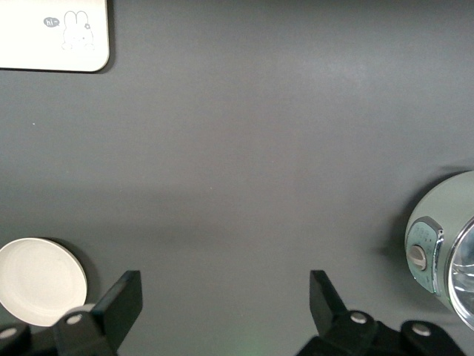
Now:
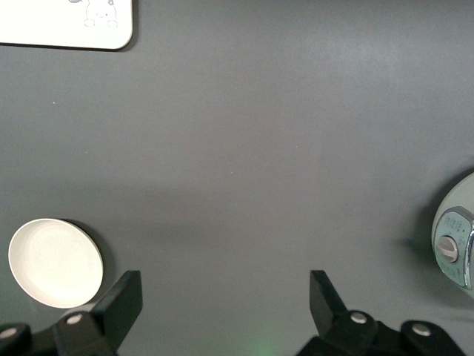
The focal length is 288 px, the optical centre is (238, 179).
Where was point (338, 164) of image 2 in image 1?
[313, 177]
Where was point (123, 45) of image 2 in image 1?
[100, 67]
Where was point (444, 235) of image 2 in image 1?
[413, 244]
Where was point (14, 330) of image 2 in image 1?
on the gripper
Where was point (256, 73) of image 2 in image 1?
[231, 91]
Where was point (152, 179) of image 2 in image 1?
[133, 196]
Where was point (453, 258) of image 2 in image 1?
[422, 266]
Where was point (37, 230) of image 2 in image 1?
[18, 250]
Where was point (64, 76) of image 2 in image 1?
[43, 98]
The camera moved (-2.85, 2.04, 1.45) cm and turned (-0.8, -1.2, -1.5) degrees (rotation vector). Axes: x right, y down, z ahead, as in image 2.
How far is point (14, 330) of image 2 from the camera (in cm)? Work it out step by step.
Same point in image 1: it moves with the camera, so can't triangulate
Depth ~ 10.0 cm
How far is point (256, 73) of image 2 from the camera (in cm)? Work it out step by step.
Same point in image 1: (231, 91)
Lens distortion: small
Corrected for the turn = (231, 91) rotated by (0.8, 1.2, 1.5) degrees = (239, 87)
Disparity in x = 239 - 256 = -17 px
Pixels from centre = 239 - 238 = 1 px
Depth = (focal length * move right - pixels from centre * move ahead) / disparity = (288 * (-2.85) - 1 * 1.45) / (-17) = (-820.8 - 1.45) / (-17) = -822.25 / (-17) = 48.4 cm
